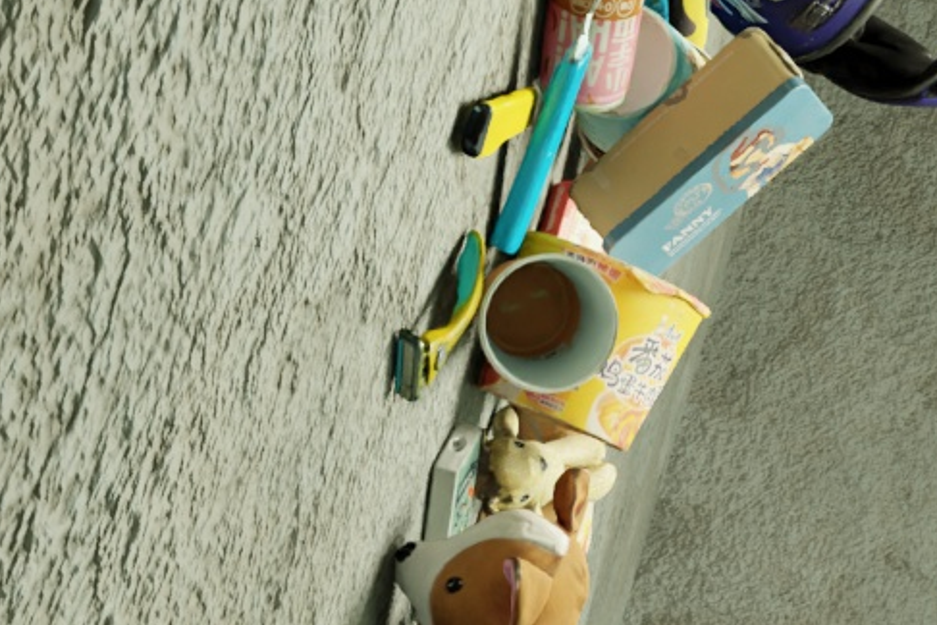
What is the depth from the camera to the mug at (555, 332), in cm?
104.2
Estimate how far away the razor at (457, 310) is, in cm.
96.5
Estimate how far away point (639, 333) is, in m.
1.11
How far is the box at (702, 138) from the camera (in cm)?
115.9
